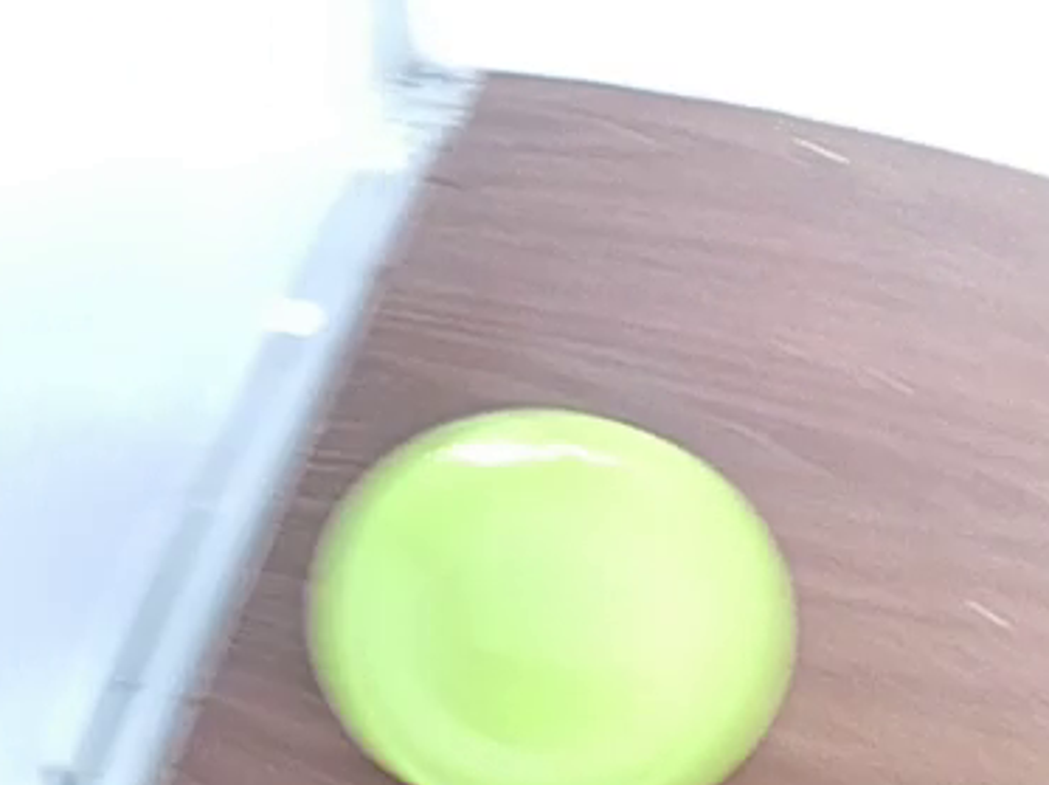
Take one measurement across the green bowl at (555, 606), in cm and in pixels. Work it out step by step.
Physical size ≈ 16.6 cm
Edge pixels: (310, 620), (794, 620)
Apparent size = 794 - 310 = 484 px
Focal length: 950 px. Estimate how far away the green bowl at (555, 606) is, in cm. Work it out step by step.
Depth = focal length × physical size / apparent size = 950 × 16.6 / 484 = 32.6 cm
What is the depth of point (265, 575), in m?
0.35
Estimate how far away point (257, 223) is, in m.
0.42
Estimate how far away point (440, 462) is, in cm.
34.5
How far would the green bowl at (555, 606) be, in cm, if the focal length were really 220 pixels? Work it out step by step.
Depth = focal length × physical size / apparent size = 220 × 16.6 / 484 = 7.5 cm
